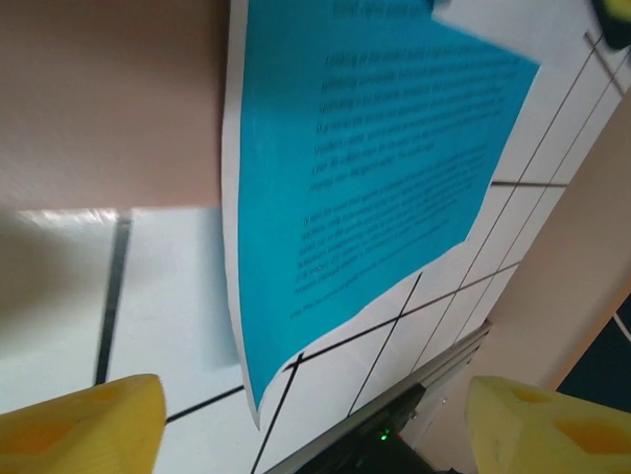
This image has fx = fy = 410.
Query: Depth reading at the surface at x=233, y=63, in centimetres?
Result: 9.7 cm.
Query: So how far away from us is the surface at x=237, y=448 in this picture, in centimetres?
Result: 21.0 cm.
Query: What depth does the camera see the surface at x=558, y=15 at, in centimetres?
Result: 21.4 cm.
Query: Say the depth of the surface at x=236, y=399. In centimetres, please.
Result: 18.3 cm.
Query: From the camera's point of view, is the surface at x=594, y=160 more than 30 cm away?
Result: Yes.
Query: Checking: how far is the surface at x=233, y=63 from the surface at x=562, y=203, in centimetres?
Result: 54.0 cm.
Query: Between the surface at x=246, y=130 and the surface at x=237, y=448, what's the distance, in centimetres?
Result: 17.2 cm.
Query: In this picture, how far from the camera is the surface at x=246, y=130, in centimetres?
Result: 10.9 cm.
